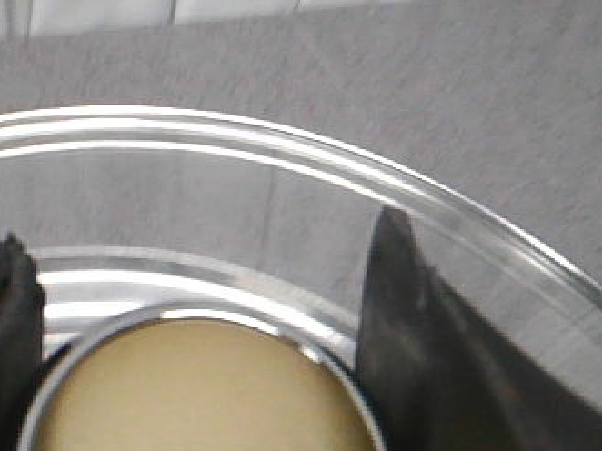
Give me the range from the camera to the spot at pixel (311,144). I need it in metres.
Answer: 0.208 metres.
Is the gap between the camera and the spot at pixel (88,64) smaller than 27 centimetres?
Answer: No.
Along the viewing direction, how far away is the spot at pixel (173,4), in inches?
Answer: 22.4 inches.
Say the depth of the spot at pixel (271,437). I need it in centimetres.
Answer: 9.9 centimetres.
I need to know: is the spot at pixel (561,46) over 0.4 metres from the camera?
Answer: Yes.
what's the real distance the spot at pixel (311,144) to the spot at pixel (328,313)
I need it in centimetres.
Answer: 5.2 centimetres.
